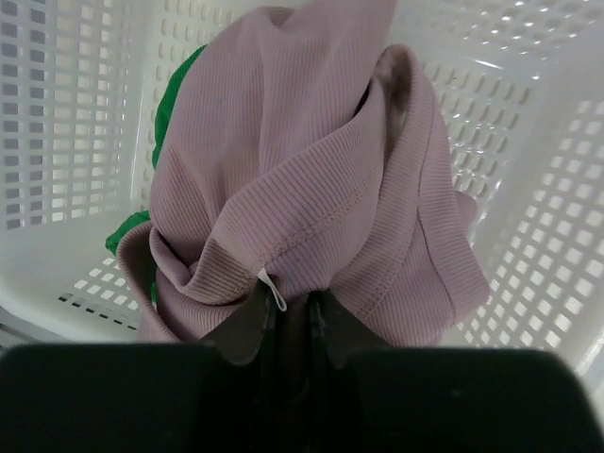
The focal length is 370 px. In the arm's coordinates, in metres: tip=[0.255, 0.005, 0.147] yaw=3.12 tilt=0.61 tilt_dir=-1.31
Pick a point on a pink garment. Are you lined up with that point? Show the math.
Pink garment: at (290, 178)
Going straight down, the gripper lands at: (298, 277)
Error right in the picture ~ 0.001 m
Error up in the picture ~ 0.044 m
Picture right, in the arm's axes = (cos(yaw), sin(yaw)) = (cos(3.12), sin(3.12)) = (-1.000, 0.022)
Picture up, in the arm's axes = (-sin(yaw), cos(yaw)) = (-0.022, -1.000)
Move = error right * picture right + error up * picture up = 0.001 * (-1.000, 0.022) + 0.044 * (-0.022, -1.000) = (-0.002, -0.044) m
Target = tip + move = (0.255, 0.005) + (-0.002, -0.044) = (0.253, -0.039) m
Distance to move = sqrt((-0.002)**2 + (-0.044)**2) = 0.044 m
Lined up (within 0.02 m)? 0.044 >= 0.02, so no
